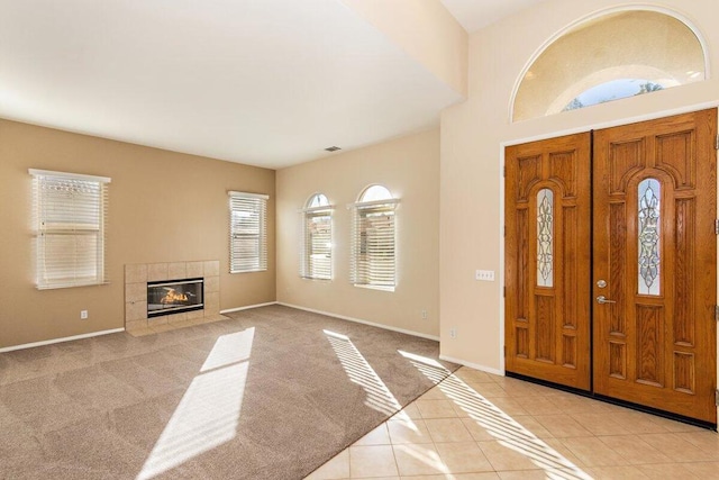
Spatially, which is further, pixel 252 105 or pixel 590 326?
pixel 252 105

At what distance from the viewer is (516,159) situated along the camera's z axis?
11.0ft

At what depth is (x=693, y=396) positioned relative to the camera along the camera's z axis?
2521 millimetres

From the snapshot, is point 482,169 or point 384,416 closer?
point 384,416

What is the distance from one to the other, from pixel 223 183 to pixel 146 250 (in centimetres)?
180

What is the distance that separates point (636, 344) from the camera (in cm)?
275

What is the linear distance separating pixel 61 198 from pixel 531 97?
20.3 ft

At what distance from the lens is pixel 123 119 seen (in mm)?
4230

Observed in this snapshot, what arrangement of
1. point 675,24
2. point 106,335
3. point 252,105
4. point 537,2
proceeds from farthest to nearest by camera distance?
point 106,335 > point 252,105 > point 537,2 > point 675,24

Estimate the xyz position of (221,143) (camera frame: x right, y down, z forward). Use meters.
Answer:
(-2.23, -1.56, 5.30)

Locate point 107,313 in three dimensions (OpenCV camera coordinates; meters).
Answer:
(-3.89, 1.13, 5.04)

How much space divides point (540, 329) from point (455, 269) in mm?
1047

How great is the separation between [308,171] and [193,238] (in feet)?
8.20

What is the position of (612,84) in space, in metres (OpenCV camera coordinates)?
(2.24, -1.37, 2.89)

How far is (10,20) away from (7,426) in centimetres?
301

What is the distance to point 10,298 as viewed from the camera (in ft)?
14.0

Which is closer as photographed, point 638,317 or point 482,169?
point 638,317

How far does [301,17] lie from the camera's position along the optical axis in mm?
2357

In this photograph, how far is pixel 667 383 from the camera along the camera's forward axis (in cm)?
262

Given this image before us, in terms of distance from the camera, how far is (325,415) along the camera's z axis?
105 inches

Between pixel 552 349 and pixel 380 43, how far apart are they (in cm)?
319

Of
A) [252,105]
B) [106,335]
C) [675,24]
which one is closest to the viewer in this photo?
[675,24]

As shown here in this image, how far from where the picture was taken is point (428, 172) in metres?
4.81
